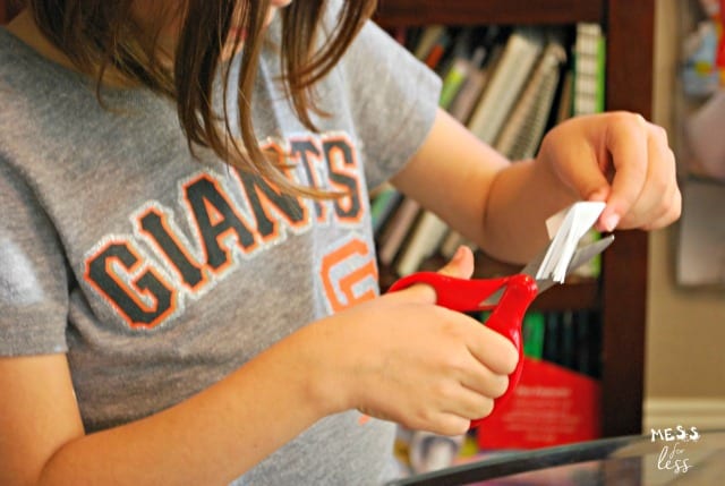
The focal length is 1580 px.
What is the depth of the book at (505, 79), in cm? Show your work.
Endpoints: (533, 28), (478, 137)
Physical size: about 10.2 cm
Size in the image = sqrt((533 - 478)^2 + (137 - 28)^2) = 122 px
Depth = focal length * physical size / size in the image = 1580 * 10.2 / 122 = 132.1 cm
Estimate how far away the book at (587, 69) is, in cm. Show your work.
Endpoints: (590, 23), (589, 114)
Physical size: about 7.5 cm
Size in the image = sqrt((590 - 589)^2 + (114 - 23)^2) = 91 px
Depth = focal length * physical size / size in the image = 1580 * 7.5 / 91 = 130.2 cm
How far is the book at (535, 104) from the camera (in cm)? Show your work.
Endpoints: (563, 45), (508, 157)
Physical size: about 10.5 cm
Size in the image = sqrt((563 - 508)^2 + (157 - 45)^2) = 125 px
Depth = focal length * physical size / size in the image = 1580 * 10.5 / 125 = 132.7 cm
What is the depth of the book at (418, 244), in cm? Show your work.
Endpoints: (434, 214), (400, 276)
Physical size: about 6.0 cm
Size in the image = sqrt((434 - 400)^2 + (276 - 214)^2) = 71 px
Depth = focal length * physical size / size in the image = 1580 * 6.0 / 71 = 133.5 cm
